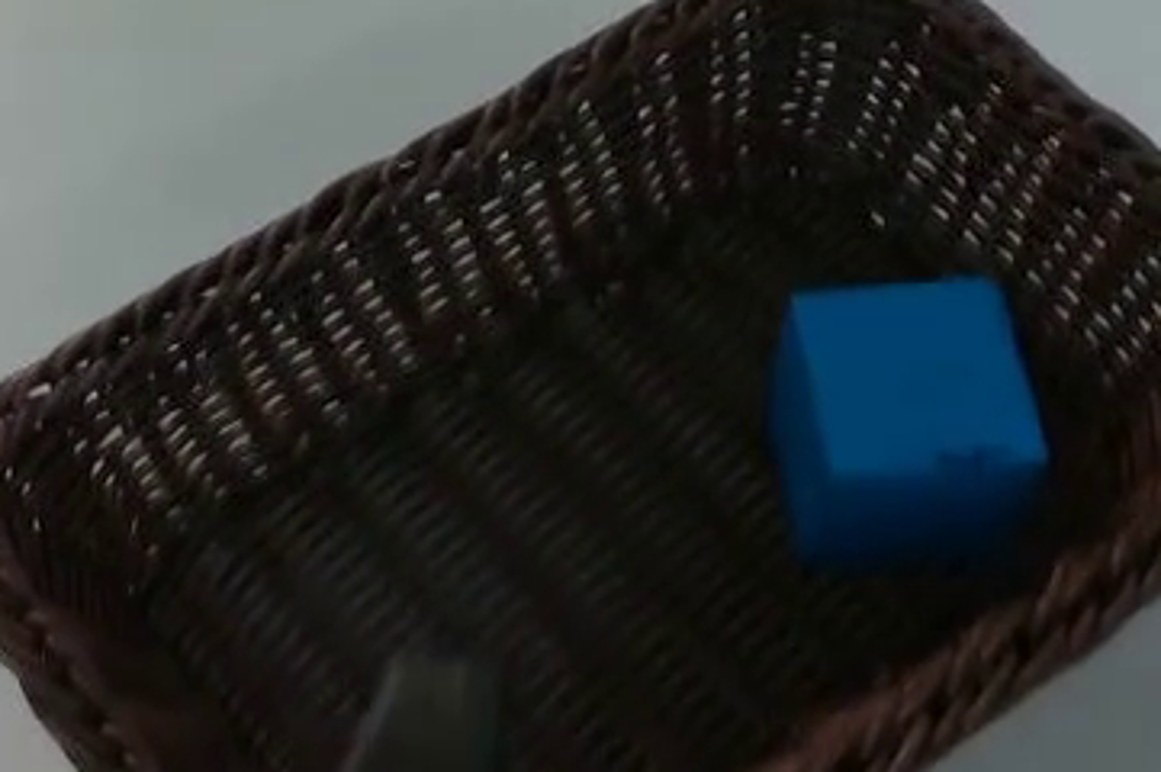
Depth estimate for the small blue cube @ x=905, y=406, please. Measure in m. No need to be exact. around 0.45 m
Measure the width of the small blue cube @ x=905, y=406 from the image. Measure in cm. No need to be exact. around 6 cm
